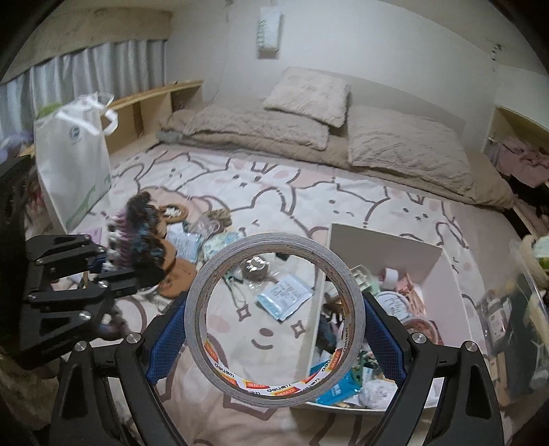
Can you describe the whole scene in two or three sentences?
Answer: The view looks over a bed covered with a pale patterned sheet, with pillows lined up at the far end. Many small items are spread on the bed, some of them inside a box on the right. Black mechanical parts and a large grey ring fill the foreground.
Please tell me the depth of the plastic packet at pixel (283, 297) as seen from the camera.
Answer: Close to 377 millimeters.
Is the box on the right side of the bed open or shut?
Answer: Open
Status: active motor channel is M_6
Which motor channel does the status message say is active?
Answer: M_6
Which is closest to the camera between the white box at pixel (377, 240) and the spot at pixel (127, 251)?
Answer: Looks like the spot at pixel (127, 251).
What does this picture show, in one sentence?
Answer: It shows a bedroom seen from a gripper-mounted camera, with assorted household items scattered across a bed.
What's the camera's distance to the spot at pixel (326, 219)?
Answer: Around 571 millimeters.
